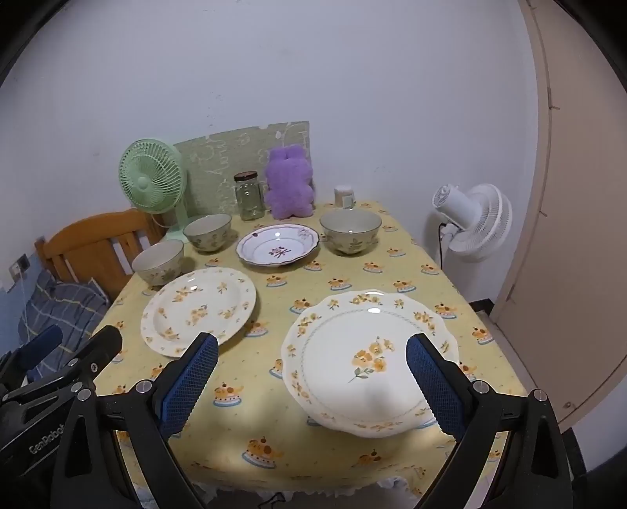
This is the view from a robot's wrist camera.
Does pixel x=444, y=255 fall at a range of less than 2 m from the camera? yes
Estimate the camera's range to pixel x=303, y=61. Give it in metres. 0.53 m
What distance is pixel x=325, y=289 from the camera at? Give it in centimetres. 41 cm
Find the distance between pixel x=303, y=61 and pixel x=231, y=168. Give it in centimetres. 42 cm
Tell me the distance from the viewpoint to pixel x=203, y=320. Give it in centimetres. 36 cm
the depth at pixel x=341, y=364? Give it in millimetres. 279 mm
